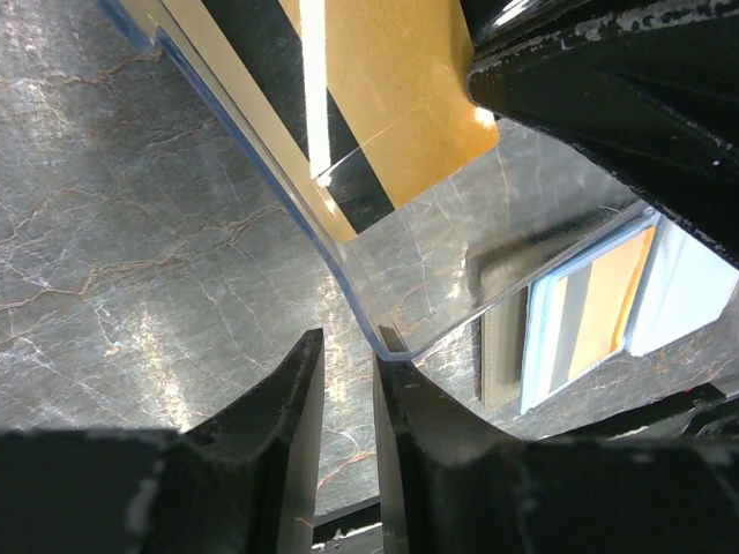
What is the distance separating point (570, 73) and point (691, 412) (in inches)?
15.20

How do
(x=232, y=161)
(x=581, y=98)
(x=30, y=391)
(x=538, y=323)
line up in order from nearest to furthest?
1. (x=581, y=98)
2. (x=232, y=161)
3. (x=30, y=391)
4. (x=538, y=323)

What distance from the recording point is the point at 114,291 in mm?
148

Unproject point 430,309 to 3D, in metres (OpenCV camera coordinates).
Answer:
(0.024, 0.013, 0.204)

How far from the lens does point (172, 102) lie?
122mm

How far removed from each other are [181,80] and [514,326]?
0.541 ft

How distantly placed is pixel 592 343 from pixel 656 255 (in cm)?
5.0

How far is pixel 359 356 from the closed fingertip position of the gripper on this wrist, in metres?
0.06

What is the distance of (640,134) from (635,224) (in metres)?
0.11

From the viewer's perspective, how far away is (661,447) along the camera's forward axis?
3.3 cm

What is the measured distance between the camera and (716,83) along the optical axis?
0.270 feet

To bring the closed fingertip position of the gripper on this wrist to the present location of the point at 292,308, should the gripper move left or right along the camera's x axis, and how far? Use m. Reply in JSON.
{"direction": "left", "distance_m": 0.021}

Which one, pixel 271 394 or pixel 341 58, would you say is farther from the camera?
pixel 341 58

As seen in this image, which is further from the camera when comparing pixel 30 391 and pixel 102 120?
pixel 30 391

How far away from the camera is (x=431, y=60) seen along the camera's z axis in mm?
126

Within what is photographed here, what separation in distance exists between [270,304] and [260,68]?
0.08 m

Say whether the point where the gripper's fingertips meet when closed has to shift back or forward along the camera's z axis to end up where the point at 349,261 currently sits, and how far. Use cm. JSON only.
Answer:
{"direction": "forward", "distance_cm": 2.1}

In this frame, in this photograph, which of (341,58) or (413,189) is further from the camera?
(413,189)

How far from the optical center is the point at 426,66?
127 millimetres

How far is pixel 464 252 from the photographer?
192 mm

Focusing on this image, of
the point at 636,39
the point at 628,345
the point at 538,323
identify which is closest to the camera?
the point at 636,39

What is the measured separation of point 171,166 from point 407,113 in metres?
0.07

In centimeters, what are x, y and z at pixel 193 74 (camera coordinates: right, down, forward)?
(-4.0, -4.6, 11.3)

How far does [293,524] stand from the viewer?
69 mm

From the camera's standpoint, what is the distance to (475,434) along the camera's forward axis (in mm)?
76

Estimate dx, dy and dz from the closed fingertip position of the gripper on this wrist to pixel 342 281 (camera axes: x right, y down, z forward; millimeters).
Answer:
(-3, -18, 24)

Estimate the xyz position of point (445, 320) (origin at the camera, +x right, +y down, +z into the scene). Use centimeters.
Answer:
(3.2, 1.8, 21.2)
